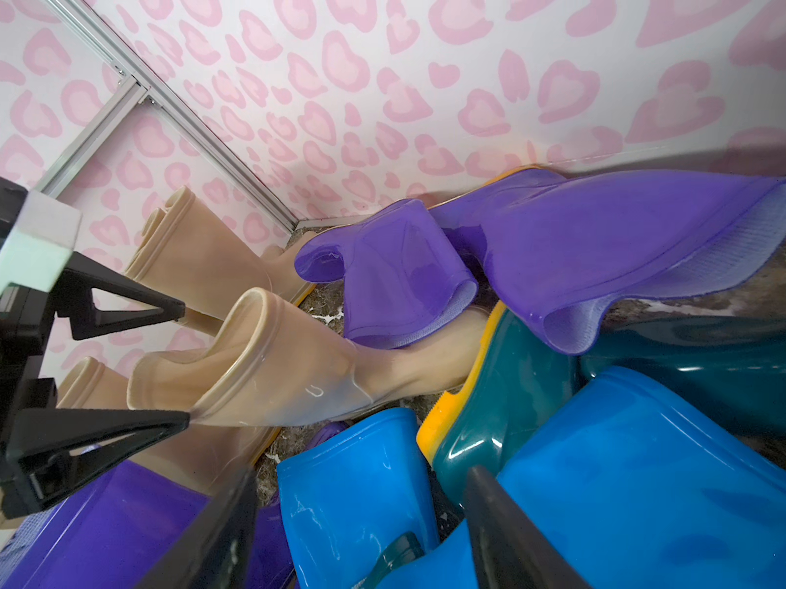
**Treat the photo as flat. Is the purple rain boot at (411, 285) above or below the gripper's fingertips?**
The purple rain boot at (411, 285) appears above the gripper's fingertips in the photo.

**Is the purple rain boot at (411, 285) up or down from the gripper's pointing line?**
It's down in the gripper's frame.

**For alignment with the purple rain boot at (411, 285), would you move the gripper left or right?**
Right, as far as I can tell.

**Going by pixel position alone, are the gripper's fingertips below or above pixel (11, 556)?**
The gripper's fingertips appear above pixel (11, 556) in the photo.

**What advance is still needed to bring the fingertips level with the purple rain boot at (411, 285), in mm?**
Estimated 287 mm.

